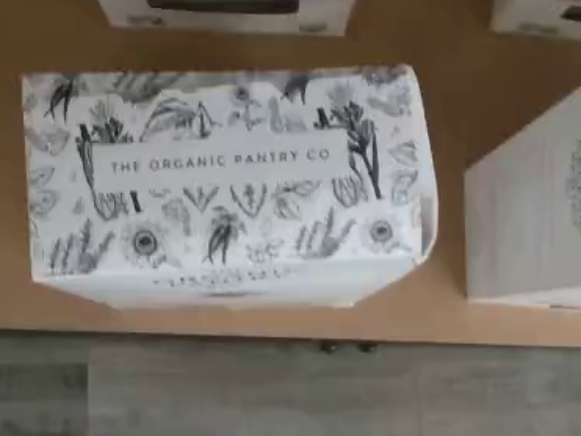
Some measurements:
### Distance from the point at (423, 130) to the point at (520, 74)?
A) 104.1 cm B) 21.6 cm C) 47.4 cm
B

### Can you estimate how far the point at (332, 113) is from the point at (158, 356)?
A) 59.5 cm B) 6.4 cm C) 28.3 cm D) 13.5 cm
C

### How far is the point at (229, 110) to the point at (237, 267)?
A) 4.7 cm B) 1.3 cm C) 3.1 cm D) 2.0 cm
A

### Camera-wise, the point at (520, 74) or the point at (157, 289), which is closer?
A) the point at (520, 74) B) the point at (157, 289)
B

